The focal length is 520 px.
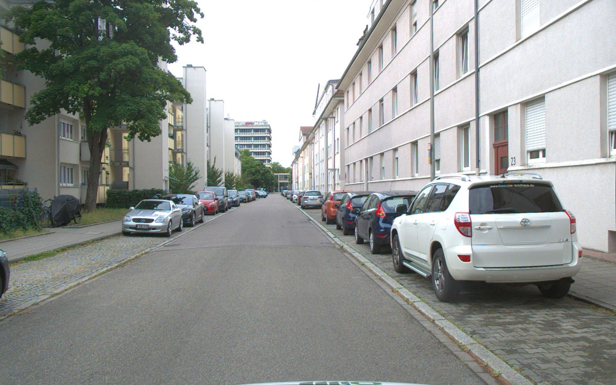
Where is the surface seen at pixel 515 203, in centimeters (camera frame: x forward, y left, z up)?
(712, -279, -19)

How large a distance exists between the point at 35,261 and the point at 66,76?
1667 cm

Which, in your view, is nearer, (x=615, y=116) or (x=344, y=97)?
(x=615, y=116)

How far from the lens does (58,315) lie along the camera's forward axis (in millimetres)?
6796

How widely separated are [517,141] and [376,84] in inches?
759

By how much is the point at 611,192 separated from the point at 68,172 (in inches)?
1247

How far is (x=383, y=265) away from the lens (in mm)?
10572

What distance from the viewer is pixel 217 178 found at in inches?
2935

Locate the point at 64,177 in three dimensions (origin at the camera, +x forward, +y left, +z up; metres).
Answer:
(32.46, 15.55, 0.69)

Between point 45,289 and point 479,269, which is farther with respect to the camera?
point 45,289

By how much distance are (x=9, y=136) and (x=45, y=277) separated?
22.7 metres

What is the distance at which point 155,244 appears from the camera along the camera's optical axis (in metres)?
16.6

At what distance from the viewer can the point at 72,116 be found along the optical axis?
3257 cm

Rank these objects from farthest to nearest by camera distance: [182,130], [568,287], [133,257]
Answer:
[182,130] → [133,257] → [568,287]

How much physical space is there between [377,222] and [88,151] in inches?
1088

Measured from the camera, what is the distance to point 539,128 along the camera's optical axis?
12417 millimetres

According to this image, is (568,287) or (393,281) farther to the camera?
(393,281)

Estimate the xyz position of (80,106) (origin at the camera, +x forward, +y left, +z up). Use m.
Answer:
(29.67, 13.34, 4.53)

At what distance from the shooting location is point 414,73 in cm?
2367

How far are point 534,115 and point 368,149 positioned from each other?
2201 centimetres

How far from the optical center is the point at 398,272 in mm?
9690

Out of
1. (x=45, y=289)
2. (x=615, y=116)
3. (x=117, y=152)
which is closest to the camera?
(x=45, y=289)

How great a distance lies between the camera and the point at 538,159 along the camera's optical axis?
12.5 metres
